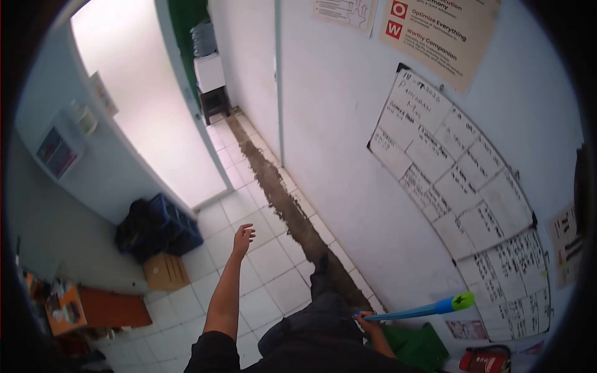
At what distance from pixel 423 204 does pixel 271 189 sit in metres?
1.432

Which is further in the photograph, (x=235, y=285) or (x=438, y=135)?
(x=235, y=285)

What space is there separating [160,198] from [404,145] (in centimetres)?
138.5

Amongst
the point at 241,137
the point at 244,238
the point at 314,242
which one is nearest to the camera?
the point at 244,238

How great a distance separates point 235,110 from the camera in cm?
238.6

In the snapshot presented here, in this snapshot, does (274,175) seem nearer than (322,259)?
No

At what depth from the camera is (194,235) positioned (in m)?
1.382

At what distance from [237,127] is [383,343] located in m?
2.467

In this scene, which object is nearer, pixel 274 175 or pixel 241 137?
pixel 274 175

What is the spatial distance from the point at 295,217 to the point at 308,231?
17.7 cm

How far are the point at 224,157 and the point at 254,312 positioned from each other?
1.597 m

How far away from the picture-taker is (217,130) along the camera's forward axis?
7.255 feet

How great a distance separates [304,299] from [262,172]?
126.2 centimetres

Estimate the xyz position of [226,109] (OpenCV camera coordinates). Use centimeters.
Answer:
(-95.6, -109.1, 226.2)

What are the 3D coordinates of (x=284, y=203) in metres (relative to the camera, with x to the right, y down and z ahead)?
(-0.122, 0.114, 1.760)

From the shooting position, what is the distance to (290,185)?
186.4cm

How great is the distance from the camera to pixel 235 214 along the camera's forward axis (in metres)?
1.712

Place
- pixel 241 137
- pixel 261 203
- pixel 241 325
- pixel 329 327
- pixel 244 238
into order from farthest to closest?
pixel 241 137 > pixel 261 203 > pixel 241 325 > pixel 244 238 > pixel 329 327

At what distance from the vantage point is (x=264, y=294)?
1.363 meters

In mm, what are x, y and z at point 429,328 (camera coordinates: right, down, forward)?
(827, 861, 734)

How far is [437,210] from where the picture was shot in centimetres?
52.4

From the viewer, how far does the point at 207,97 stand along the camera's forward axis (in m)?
2.016

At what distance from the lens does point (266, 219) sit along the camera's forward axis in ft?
5.496
